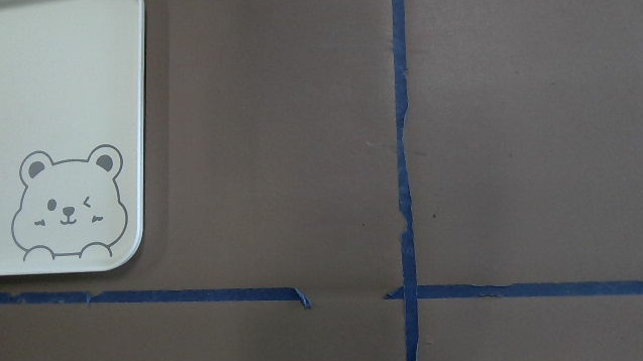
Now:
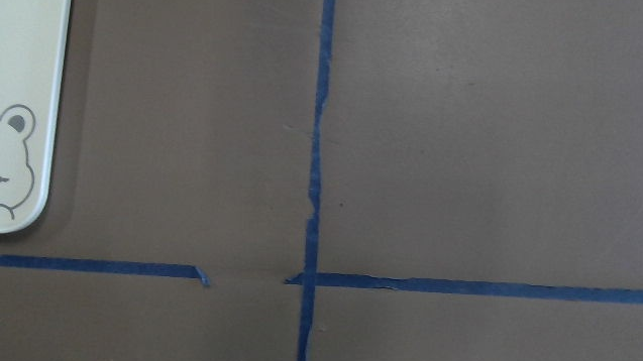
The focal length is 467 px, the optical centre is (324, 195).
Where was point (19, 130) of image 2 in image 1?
[108, 169]
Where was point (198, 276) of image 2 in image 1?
[298, 298]
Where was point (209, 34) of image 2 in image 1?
[283, 60]
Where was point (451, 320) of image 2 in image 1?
[561, 322]
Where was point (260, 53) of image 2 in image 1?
[336, 73]
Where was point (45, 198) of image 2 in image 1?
[141, 233]
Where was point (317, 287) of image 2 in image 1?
[419, 300]
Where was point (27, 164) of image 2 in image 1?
[119, 202]
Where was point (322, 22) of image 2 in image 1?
[394, 36]
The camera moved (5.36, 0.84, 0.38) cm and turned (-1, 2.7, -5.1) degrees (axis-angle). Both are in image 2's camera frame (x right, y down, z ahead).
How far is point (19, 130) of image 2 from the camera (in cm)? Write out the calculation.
In image 1: (108, 169)
Lens distortion: small
With the camera's turn undone = (108, 169) rotated by (1, -2.7, 5.1) degrees = (84, 140)
Disparity in x = 84 - 19 = 65 px
Pixels from centre = 84 - 324 = -240 px
Depth = (focal length * move right - pixels from centre * move ahead) / disparity = (467 * 5.36 - (-240) * 0.38) / 65 = (2503.12 - (-91.2)) / 65 = 2594.32 / 65 = 39.9 cm
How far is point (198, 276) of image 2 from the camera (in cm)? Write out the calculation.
In image 1: (298, 298)
Lens distortion: small
With the camera's turn undone = (298, 298) rotated by (1, -2.7, 5.1) degrees = (267, 286)
Disparity in x = 267 - 198 = 69 px
Pixels from centre = 267 - 324 = -57 px
Depth = (focal length * move right - pixels from centre * move ahead) / disparity = (467 * 5.36 - (-57) * 0.38) / 69 = (2503.12 - (-21.66)) / 69 = 2524.78 / 69 = 36.6 cm
